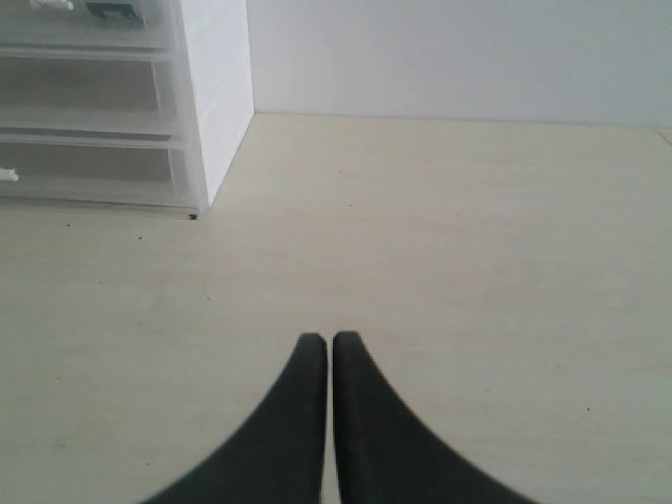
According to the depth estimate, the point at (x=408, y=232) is 46.2 centimetres from the camera.
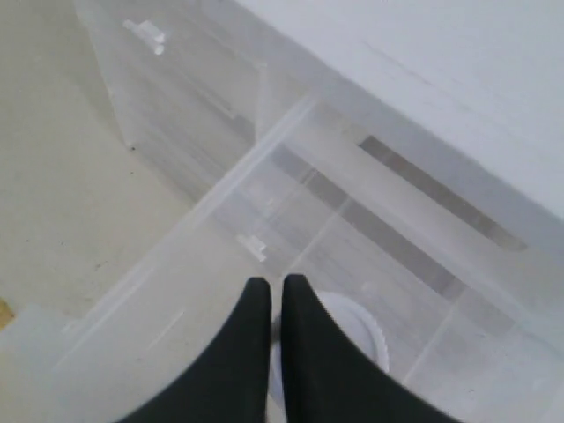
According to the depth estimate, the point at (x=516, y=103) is 15.6 centimetres from the camera.
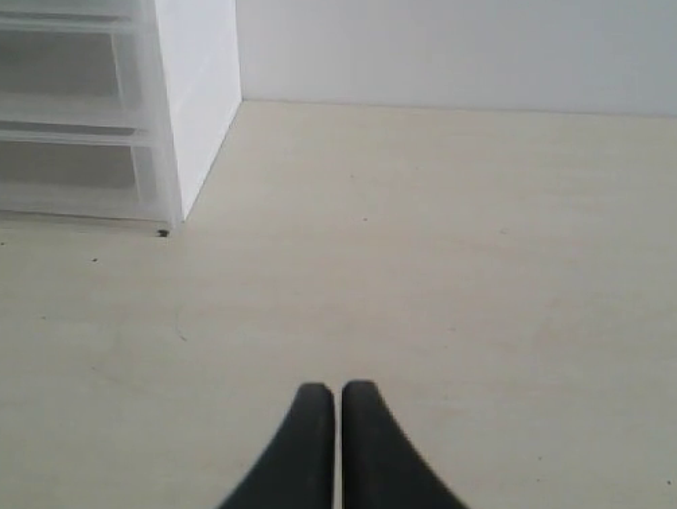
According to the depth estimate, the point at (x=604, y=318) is 40.8 centimetres from the camera.
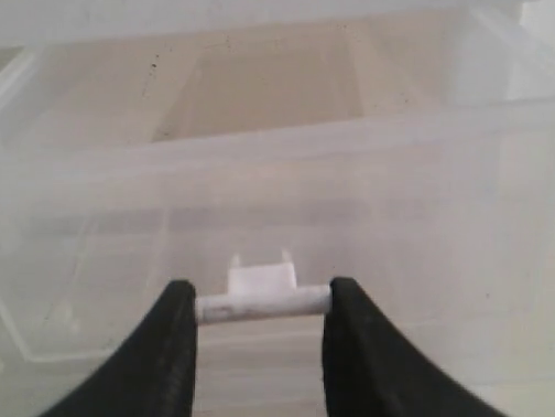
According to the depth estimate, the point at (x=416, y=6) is 14.3 centimetres from the camera.
